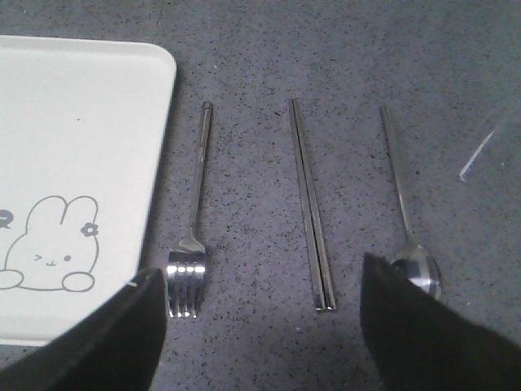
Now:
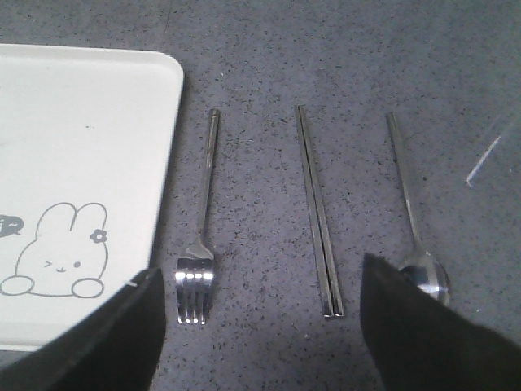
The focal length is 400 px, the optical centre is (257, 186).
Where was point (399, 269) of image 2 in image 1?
[391, 262]
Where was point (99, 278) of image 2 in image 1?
[90, 272]
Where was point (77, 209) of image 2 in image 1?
[68, 203]
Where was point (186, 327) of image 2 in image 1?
[177, 320]
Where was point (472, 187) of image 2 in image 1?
[465, 181]
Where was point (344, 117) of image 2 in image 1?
[338, 111]
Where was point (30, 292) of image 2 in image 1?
[20, 285]
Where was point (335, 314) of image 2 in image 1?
[327, 307]
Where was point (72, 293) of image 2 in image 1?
[62, 287]
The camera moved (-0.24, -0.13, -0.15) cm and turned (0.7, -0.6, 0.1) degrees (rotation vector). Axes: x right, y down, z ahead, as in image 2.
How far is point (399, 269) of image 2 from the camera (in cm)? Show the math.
Match in image 1: (391, 262)
Lens distortion: small
With the camera's turn undone = (391, 262) rotated by (-0.7, 0.6, -0.1) degrees = (396, 267)
Parallax in x = 396 - 399 = -3 px, too small to triangulate
Depth by eye ≈ 28.1 cm
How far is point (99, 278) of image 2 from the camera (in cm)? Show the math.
Match in image 1: (90, 272)
Lens distortion: small
With the camera's turn undone = (90, 272) rotated by (-0.7, 0.6, -0.1) degrees = (95, 277)
Parallax in x = 95 - 99 = -4 px, too small to triangulate
Depth by eye ≈ 27.1 cm
